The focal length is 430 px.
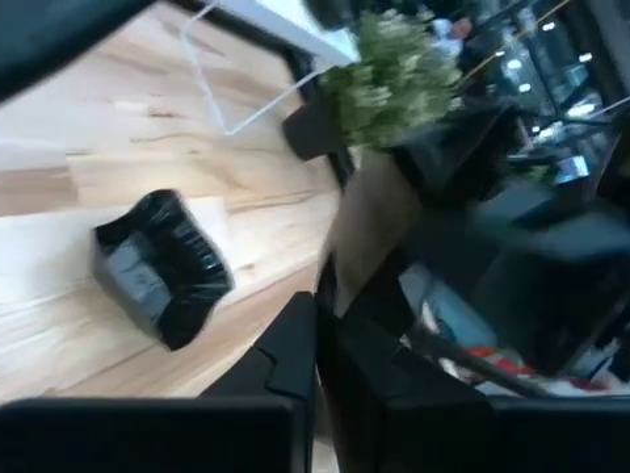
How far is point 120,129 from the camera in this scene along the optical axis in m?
0.325

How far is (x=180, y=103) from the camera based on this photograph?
41.0 cm

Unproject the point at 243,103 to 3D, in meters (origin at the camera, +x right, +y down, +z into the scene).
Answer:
(-0.090, -0.166, 0.525)

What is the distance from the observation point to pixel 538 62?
397.3 cm

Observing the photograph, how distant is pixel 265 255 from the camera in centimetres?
43.8

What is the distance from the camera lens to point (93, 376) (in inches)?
9.16

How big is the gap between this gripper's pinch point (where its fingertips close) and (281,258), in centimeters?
35.5

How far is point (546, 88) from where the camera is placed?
3.978 m

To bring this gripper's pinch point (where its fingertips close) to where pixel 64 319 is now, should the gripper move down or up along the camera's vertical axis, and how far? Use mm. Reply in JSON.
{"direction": "down", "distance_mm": 28}

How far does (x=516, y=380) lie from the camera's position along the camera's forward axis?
2.103 feet

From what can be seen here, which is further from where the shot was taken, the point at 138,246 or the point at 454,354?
the point at 454,354

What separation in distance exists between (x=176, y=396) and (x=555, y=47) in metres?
4.605

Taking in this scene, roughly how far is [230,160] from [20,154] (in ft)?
0.740

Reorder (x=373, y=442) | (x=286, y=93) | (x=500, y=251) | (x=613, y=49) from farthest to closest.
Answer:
(x=613, y=49)
(x=286, y=93)
(x=500, y=251)
(x=373, y=442)

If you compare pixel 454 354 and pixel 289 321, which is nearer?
pixel 289 321

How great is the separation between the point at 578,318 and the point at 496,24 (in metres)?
4.632

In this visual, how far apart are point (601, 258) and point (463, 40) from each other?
4588 millimetres

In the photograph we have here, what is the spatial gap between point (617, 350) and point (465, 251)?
5.9 cm

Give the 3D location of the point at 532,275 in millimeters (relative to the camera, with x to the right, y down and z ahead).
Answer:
(78, 14, 160)

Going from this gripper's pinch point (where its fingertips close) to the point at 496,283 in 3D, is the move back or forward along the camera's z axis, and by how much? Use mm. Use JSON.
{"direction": "forward", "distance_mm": 54}

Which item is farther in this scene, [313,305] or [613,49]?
[613,49]

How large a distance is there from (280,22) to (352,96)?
23.2cm

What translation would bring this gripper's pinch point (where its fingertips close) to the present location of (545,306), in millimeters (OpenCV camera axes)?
(82, 5, 50)

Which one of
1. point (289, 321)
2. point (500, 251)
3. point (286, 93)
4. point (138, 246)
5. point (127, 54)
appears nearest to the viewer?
point (289, 321)

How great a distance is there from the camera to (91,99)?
0.311m

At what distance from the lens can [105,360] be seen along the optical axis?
0.797ft

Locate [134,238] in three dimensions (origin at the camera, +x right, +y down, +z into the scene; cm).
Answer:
(-12.6, 0.1, 28.7)
